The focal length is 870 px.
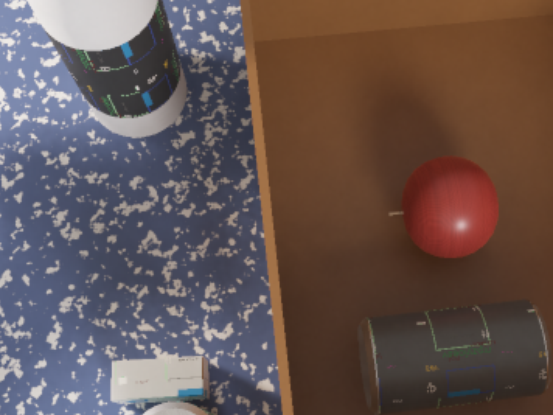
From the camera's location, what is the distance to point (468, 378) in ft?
1.83

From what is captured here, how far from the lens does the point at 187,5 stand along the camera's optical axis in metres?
0.71

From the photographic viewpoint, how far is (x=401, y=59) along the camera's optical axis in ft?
2.26

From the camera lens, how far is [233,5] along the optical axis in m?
0.71

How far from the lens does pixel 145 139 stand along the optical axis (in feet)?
2.22

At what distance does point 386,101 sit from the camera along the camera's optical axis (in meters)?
0.68

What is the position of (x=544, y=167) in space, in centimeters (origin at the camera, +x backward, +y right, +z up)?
(-66.1, 20.8, 3.1)

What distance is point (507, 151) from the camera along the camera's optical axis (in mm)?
665

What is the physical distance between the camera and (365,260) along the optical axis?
0.64 m

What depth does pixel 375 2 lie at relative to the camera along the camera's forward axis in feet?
2.13
